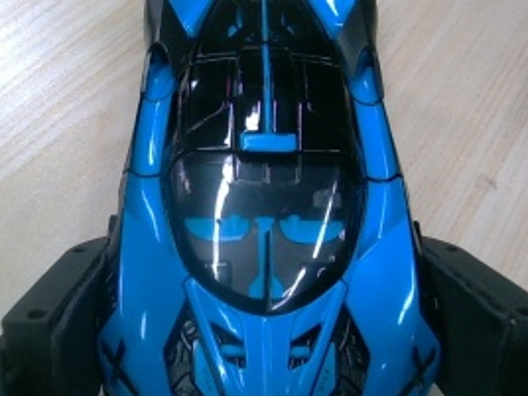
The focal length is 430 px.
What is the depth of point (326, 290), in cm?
7.5
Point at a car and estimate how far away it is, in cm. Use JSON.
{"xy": [268, 349], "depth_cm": 7.2}
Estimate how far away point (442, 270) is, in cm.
7.7
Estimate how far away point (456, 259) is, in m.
0.080
